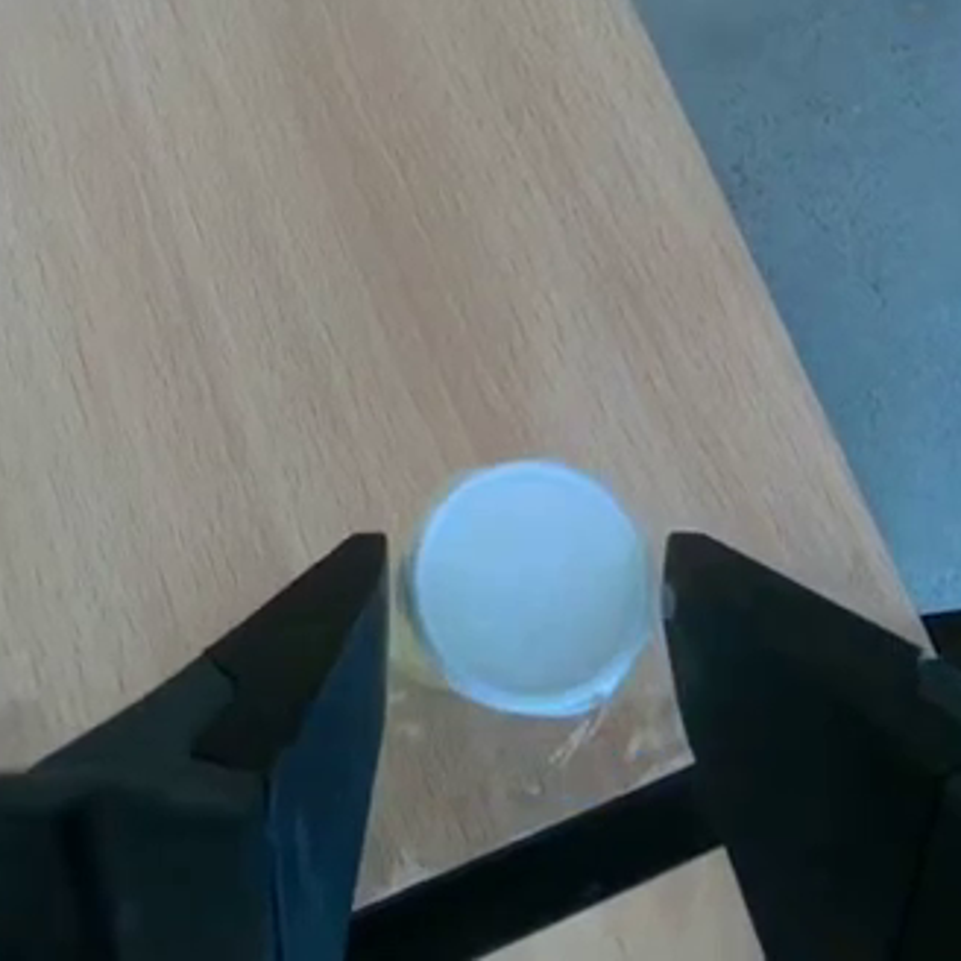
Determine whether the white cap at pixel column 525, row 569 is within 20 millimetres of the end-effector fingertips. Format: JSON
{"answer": true}
